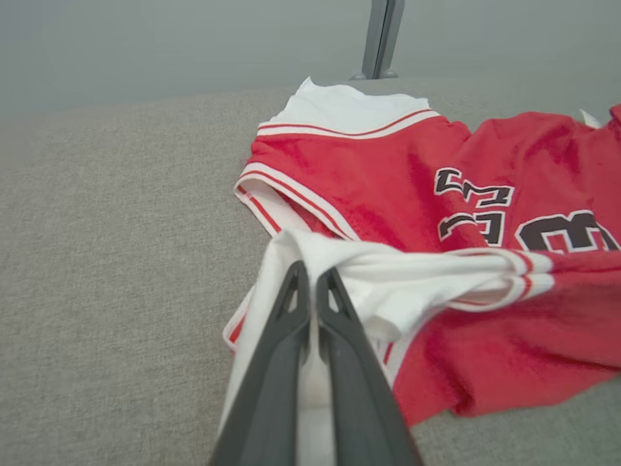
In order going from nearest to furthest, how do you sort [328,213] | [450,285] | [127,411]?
1. [450,285]
2. [127,411]
3. [328,213]

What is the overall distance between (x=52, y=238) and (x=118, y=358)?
0.106 metres

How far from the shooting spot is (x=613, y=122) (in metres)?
0.276

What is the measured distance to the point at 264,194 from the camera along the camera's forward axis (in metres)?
0.229

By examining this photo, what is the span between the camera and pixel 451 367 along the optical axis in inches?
5.91

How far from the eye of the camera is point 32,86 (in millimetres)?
547

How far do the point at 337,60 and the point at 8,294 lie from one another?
0.632m

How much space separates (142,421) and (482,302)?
159mm

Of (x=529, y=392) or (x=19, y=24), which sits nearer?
(x=529, y=392)

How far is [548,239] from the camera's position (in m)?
0.199

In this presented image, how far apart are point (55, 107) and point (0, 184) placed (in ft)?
1.448

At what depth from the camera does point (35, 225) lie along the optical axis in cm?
21.6

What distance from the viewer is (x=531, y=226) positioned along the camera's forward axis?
20.7cm

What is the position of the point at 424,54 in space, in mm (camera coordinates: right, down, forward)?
(240, -377, 665)

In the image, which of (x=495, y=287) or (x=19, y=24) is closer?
(x=495, y=287)

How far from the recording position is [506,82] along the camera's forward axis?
0.387 meters

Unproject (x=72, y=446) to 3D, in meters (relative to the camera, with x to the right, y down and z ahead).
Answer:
(-0.108, 0.096, 0.136)

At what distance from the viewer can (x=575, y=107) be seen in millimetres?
350

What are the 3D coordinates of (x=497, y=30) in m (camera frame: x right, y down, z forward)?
(0.392, -0.428, 0.649)

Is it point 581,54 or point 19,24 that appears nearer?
point 19,24

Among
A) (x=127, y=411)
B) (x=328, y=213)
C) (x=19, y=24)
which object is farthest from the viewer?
(x=19, y=24)

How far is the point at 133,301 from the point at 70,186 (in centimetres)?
12.6

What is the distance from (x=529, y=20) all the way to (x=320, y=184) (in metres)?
0.745
